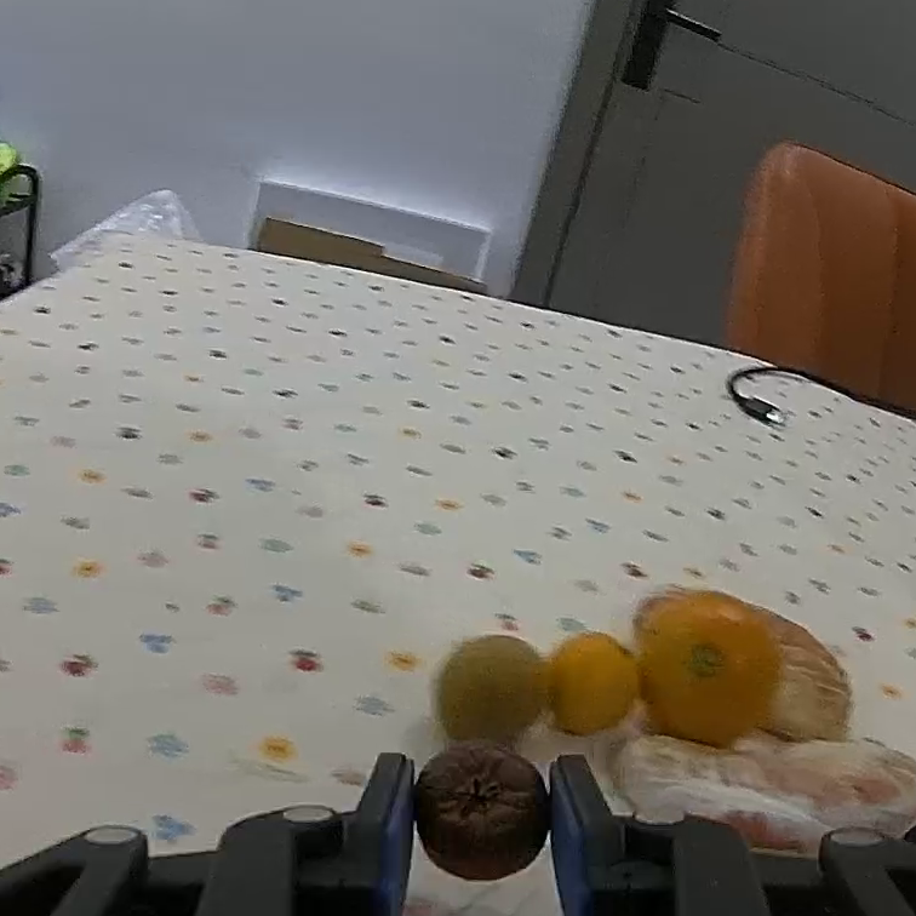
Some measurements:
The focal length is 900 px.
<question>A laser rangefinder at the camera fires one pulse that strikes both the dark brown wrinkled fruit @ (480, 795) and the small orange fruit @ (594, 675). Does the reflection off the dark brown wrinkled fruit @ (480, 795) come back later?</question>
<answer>no</answer>
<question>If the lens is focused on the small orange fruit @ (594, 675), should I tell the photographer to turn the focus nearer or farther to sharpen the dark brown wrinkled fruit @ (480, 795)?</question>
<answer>nearer</answer>
